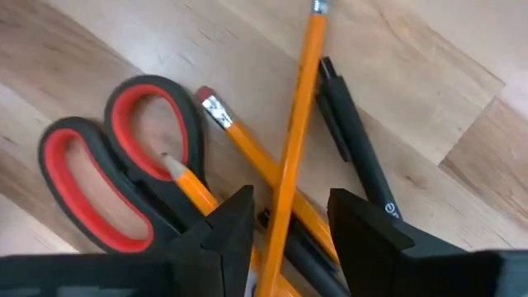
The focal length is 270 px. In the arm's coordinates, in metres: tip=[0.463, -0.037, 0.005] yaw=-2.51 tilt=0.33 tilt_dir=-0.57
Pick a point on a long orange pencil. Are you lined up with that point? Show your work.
Long orange pencil: pixel (294, 141)
Where the gripper would land: (295, 194)
Error right in the image ≈ 0.000 m
Error up in the image ≈ 0.022 m
Image right, in the arm's axes = (cos(yaw), sin(yaw)) = (cos(-2.51), sin(-2.51)) = (-0.807, -0.590)
Image up, in the arm's axes = (-sin(yaw), cos(yaw)) = (0.590, -0.807)
Move = error right · image right + error up · image up = 0.000 · (-0.807, -0.590) + 0.022 · (0.590, -0.807) = (0.013, -0.018) m
Goal = tip + move = (0.463, -0.037) + (0.013, -0.018) = (0.476, -0.055) m
Distance to move = √(0.013² + (-0.018)²) = 0.022 m
Lined up (within 0.02 m)? 0.022 ≥ 0.02, so no
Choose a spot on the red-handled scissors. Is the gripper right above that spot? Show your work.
Red-handled scissors: pixel (115, 178)
Where the gripper would land: (295, 194)
Error right in the image ≈ -0.075 m
Error up in the image ≈ 0.006 m
Image right, in the arm's axes = (cos(yaw), sin(yaw)) = (cos(-2.51), sin(-2.51)) = (-0.807, -0.590)
Image up, in the arm's axes = (-sin(yaw), cos(yaw)) = (0.590, -0.807)
Move = error right · image right + error up · image up = -0.075 · (-0.807, -0.590) + 0.006 · (0.590, -0.807) = (0.064, 0.039) m
Goal = tip + move = (0.463, -0.037) + (0.064, 0.039) = (0.527, 0.002) m
Distance to move = √(0.064² + 0.039²) = 0.075 m
Lined up (within 0.02 m)? 0.075 ≥ 0.02, so no
